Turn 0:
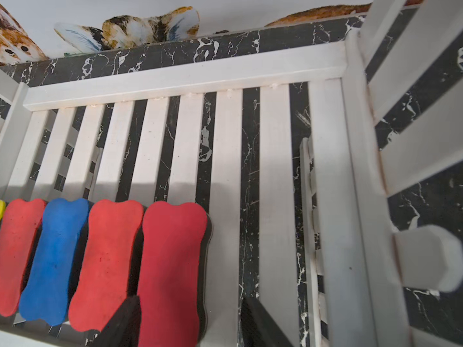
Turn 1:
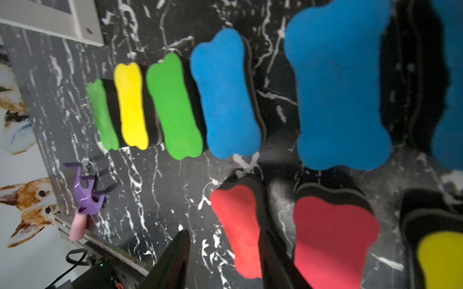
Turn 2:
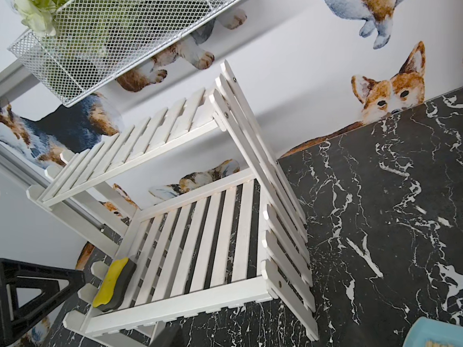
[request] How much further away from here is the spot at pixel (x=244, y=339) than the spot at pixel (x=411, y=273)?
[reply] about 74 mm
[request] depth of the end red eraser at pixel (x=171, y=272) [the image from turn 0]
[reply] about 109 mm
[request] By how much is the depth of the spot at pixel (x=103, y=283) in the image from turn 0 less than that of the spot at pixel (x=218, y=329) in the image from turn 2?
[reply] 323 mm
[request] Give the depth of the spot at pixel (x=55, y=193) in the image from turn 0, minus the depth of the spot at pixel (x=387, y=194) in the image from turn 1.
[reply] 70 mm
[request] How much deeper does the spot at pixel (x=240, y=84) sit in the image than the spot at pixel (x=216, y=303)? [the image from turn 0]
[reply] about 48 mm
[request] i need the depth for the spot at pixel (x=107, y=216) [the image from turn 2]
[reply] about 487 mm
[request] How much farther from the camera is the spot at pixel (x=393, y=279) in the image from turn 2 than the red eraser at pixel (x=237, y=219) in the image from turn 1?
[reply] 214 mm
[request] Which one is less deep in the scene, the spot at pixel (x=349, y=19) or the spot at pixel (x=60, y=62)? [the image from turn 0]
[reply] the spot at pixel (x=349, y=19)
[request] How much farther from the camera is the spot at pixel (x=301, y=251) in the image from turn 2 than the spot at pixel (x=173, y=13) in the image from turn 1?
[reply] 276 mm
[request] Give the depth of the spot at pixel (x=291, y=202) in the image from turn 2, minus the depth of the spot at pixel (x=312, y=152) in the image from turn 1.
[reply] 337 mm
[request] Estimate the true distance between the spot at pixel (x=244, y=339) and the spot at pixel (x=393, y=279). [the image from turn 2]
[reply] about 234 mm
